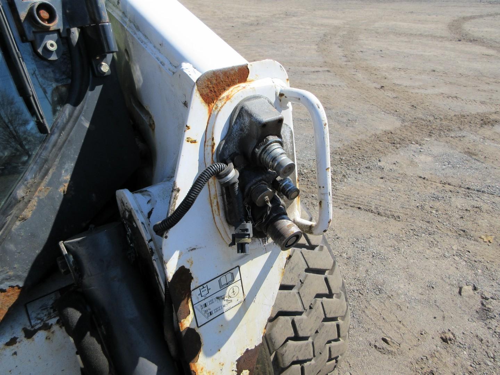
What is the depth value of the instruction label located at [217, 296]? Roughly 104.5 centimetres
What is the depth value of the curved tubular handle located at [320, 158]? Roughly 100.2 centimetres
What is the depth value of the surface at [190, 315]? Roughly 101.5 centimetres
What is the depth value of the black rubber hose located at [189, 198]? Roughly 92.5 centimetres
